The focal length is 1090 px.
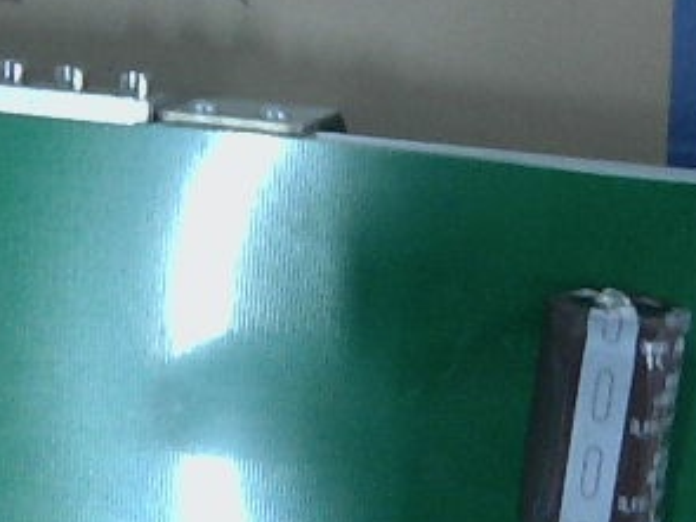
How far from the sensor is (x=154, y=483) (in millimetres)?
258

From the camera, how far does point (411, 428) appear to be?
0.250m

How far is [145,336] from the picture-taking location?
25.3 cm

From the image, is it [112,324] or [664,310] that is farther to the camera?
[112,324]

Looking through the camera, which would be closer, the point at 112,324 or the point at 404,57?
the point at 112,324

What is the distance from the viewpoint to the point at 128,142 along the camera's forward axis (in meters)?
0.245

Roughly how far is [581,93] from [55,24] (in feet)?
0.491

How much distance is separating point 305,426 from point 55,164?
0.268 ft

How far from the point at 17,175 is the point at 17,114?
0.045 ft

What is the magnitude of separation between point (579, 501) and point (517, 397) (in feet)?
0.089

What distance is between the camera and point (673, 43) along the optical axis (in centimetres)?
29.5

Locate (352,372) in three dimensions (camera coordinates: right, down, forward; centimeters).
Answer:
(0.1, 2.5, 25.0)

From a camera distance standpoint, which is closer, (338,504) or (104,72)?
(338,504)

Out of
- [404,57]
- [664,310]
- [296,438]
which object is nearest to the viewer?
[664,310]

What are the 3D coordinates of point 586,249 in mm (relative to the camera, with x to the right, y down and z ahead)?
(53, -3, 239)

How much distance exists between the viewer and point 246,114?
0.247 metres

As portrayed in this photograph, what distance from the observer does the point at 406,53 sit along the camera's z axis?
0.304 meters

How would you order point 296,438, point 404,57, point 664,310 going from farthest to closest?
point 404,57 > point 296,438 > point 664,310

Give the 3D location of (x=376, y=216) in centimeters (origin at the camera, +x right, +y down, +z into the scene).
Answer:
(0.6, -1.0, 24.4)

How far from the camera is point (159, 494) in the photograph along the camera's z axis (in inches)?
10.18

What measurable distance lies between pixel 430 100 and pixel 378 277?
79mm

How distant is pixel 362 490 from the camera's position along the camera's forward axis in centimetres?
25.3

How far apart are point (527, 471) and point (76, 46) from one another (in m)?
0.174
